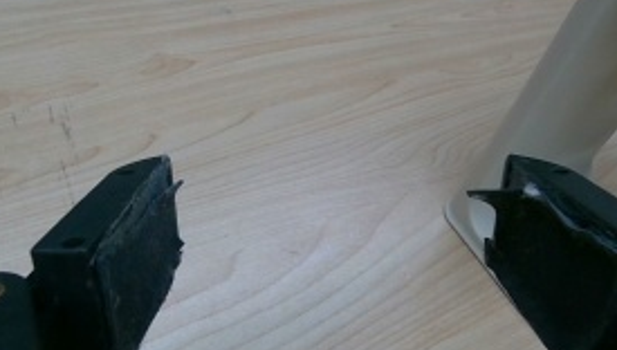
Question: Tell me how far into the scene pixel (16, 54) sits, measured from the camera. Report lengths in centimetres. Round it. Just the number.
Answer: 33

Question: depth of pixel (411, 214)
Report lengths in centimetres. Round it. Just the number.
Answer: 29

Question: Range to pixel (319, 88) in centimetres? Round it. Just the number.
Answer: 35

